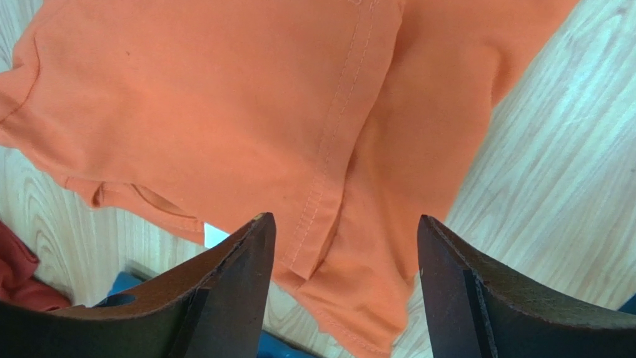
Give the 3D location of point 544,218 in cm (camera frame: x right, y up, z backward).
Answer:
(10.7, -1.9, -18.4)

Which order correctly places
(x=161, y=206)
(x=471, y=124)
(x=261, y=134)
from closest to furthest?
1. (x=471, y=124)
2. (x=261, y=134)
3. (x=161, y=206)

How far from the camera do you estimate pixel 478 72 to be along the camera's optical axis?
15.8 centimetres

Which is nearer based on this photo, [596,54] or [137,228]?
[596,54]

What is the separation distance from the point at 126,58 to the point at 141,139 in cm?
4.7

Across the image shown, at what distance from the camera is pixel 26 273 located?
36.7 cm

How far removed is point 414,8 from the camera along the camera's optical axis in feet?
0.520

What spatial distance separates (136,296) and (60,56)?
19.3 cm

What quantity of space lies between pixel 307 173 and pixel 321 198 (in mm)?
16

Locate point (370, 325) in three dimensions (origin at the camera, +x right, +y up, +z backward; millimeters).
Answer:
(31, -87, -239)

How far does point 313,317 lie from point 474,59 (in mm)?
179

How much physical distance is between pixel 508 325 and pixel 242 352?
0.069m

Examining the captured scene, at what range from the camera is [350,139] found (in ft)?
0.631

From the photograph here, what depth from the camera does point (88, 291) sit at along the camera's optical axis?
0.366m

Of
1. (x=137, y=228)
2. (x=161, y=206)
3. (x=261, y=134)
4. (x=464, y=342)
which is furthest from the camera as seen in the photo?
(x=137, y=228)

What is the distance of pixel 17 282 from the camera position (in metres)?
0.364

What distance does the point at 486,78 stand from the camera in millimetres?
158

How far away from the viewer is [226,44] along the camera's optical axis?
7.49 inches

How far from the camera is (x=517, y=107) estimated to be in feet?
0.539

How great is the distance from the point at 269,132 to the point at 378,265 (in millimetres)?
94

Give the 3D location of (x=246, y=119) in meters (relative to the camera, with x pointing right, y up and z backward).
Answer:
(-0.036, 0.030, -0.207)

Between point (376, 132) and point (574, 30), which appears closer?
point (574, 30)
